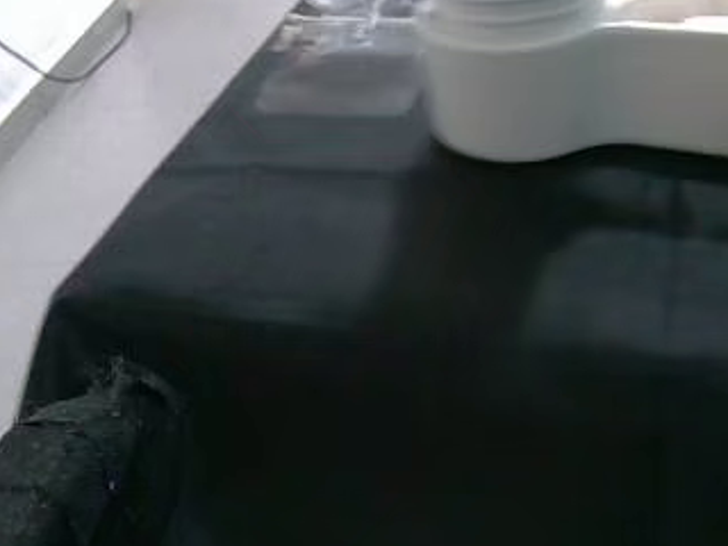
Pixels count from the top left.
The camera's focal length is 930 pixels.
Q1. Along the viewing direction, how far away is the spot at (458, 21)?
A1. Approximately 10.4 inches

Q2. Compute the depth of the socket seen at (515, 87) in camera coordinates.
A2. Approximately 10.4 inches

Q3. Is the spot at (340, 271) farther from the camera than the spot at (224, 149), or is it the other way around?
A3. The spot at (224, 149)

